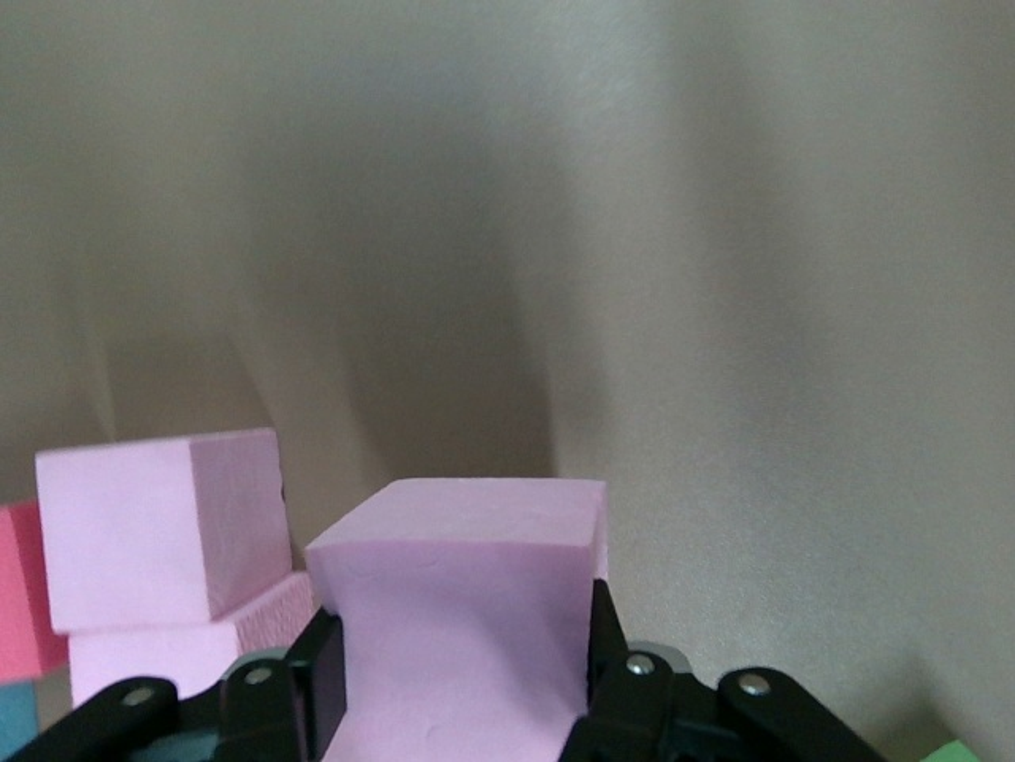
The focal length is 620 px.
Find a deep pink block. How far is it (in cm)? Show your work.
Pixel: (34, 650)
Edges: (33, 502), (33, 678)
Size in pixels = 678 − 502 = 176 px
Actual size ≈ 6.0 cm
Distance = focal length × actual size / size in pixels = 620 × 6.0 / 176 = 21.1 cm
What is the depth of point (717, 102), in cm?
24.4
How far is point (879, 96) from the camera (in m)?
0.237
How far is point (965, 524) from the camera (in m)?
0.233
